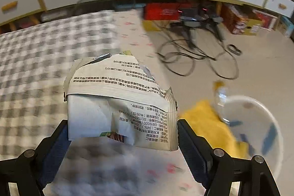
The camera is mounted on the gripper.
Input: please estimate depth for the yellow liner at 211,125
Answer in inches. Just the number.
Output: 7.0
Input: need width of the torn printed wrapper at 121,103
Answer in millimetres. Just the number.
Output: 86
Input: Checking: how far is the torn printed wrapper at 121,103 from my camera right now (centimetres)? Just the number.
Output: 10.2
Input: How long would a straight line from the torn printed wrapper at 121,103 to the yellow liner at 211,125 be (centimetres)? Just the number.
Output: 14.9
